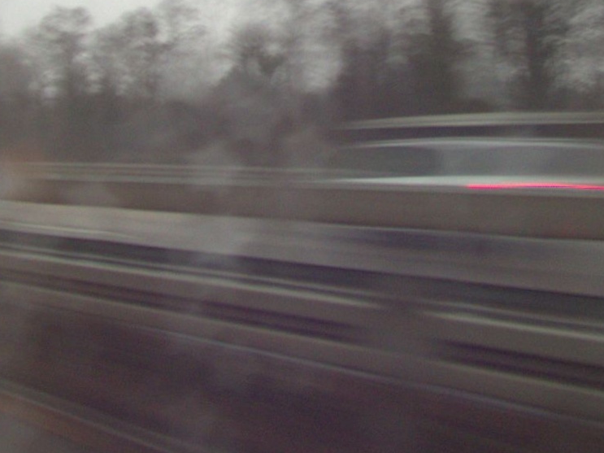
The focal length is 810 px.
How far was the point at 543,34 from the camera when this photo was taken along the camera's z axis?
48413mm

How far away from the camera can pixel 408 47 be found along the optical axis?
57234 mm

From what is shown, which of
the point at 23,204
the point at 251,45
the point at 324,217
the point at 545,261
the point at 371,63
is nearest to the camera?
the point at 545,261

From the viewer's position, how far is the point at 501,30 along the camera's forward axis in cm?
3707

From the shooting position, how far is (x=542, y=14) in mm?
47322

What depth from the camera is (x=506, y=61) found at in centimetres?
3701

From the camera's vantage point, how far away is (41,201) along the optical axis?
5.57 meters

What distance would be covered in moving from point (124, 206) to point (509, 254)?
8.11 feet

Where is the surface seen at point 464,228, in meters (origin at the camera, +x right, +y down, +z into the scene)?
(0.71, 0.00, 3.63)

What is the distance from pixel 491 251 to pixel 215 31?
54.1m

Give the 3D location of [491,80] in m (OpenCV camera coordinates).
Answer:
(8.78, -6.63, 37.69)

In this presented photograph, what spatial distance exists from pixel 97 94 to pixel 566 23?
40.3 m

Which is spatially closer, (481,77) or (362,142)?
(362,142)

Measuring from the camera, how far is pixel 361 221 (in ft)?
12.9

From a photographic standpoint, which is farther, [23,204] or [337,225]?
[23,204]

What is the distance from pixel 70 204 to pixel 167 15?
7024 cm

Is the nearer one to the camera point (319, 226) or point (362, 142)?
point (362, 142)

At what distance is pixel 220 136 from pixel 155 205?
170ft

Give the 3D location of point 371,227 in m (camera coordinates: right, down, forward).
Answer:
(0.32, 0.00, 3.87)

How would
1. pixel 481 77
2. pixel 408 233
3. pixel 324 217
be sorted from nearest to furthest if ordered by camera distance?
pixel 408 233 → pixel 324 217 → pixel 481 77

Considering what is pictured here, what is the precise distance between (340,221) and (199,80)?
3006 inches

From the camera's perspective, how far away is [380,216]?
384 centimetres

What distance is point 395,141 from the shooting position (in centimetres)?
382
